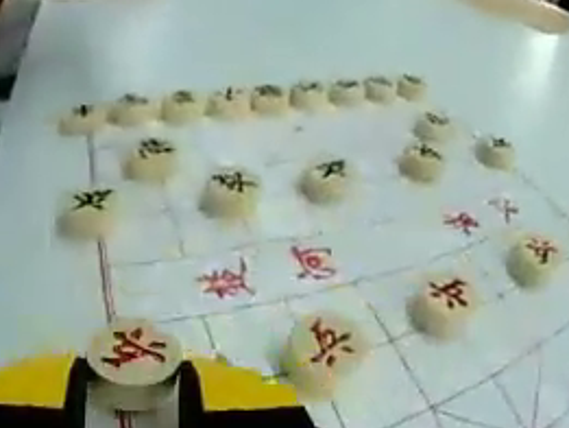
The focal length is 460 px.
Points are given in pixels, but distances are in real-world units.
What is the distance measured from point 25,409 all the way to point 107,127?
0.21 m

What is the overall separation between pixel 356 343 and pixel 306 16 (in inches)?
18.10

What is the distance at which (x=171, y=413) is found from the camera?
0.13 meters

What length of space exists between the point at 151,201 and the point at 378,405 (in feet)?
0.43

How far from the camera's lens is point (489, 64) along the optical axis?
450mm

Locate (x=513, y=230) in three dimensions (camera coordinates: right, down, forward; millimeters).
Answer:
(123, 13, 222)

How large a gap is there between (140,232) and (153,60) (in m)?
0.22

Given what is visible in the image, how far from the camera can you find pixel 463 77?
0.40 metres

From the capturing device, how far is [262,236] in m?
0.20

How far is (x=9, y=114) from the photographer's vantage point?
10.05 inches

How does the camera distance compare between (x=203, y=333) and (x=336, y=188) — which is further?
(x=336, y=188)

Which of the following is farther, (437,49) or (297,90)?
(437,49)

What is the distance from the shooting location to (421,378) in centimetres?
14.9

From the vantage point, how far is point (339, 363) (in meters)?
0.14

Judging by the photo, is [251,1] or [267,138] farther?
[251,1]

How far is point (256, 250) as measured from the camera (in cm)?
18.9

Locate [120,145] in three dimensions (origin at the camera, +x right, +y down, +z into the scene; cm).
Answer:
(-8.9, -3.8, 23.9)
